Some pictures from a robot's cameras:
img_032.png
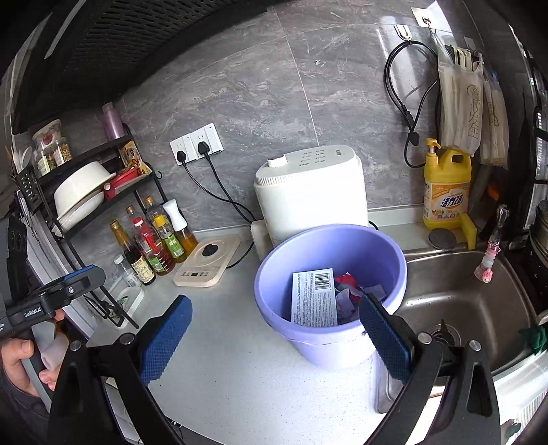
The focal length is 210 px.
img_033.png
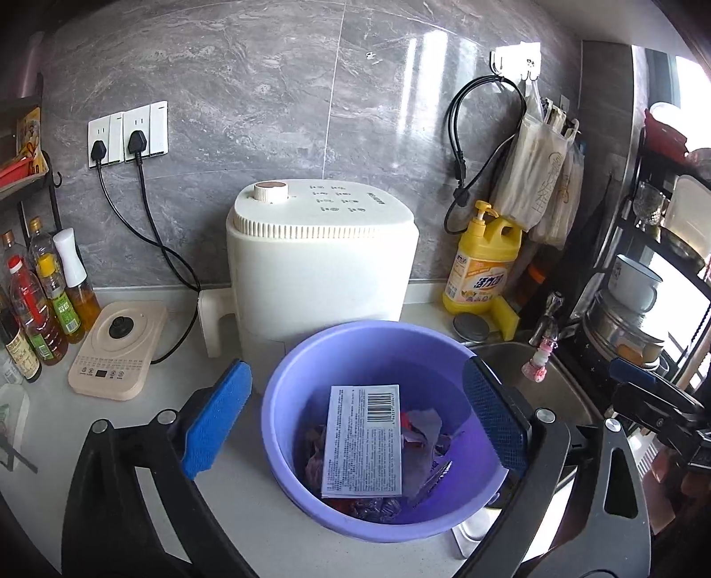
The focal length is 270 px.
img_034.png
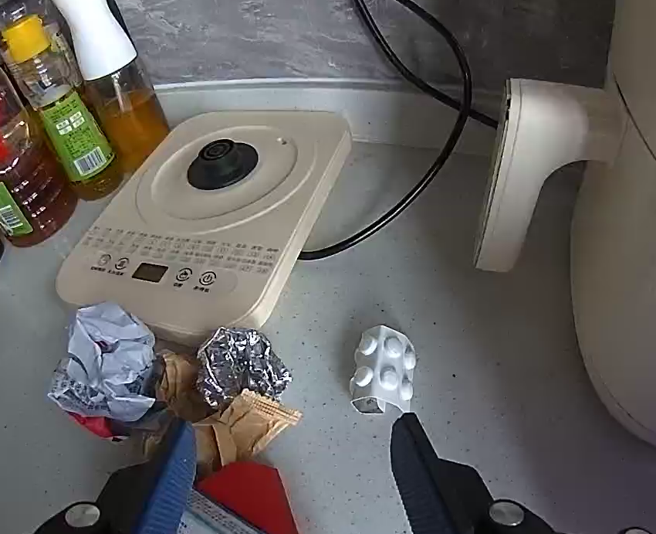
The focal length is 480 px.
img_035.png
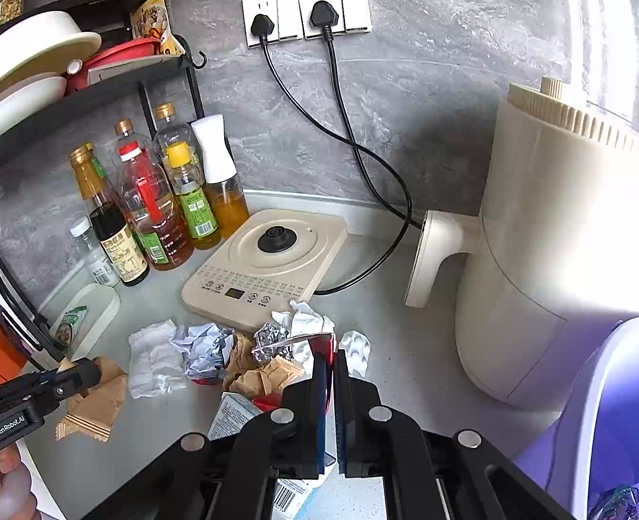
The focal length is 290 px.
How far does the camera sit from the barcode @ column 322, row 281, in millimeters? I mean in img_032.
~302 mm

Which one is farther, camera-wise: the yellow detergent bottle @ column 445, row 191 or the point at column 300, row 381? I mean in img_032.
the yellow detergent bottle @ column 445, row 191

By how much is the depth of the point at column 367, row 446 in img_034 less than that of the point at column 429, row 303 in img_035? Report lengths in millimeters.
104 mm

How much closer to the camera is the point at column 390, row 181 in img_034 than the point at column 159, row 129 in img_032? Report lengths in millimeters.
198 mm

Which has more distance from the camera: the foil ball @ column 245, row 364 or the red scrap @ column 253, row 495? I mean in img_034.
the foil ball

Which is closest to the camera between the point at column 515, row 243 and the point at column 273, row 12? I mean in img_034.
the point at column 515, row 243

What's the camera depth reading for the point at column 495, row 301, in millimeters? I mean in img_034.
~271 mm

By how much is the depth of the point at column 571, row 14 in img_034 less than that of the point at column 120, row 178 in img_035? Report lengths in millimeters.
102 mm

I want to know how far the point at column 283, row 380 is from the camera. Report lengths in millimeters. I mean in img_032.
~287 mm

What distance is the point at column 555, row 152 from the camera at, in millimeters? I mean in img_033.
~372 mm

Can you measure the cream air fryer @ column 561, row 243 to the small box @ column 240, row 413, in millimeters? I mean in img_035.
~254 mm

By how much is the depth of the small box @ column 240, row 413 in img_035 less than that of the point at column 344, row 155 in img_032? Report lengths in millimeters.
136 mm

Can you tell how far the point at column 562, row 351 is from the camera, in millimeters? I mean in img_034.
~242 mm

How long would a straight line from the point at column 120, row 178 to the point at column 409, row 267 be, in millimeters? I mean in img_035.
~458 mm

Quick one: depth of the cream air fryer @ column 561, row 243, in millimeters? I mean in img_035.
~121 mm

